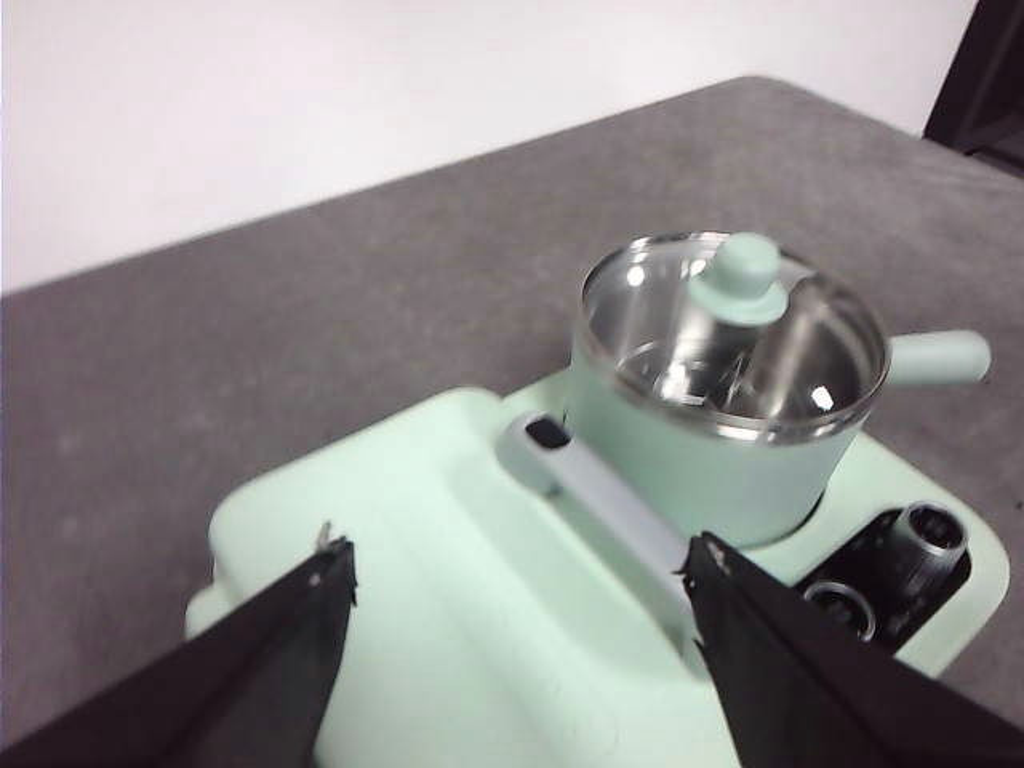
**Give an estimate of the overall length of the lid at x=759, y=364.
a: 10.7 cm b: 15.5 cm**
b

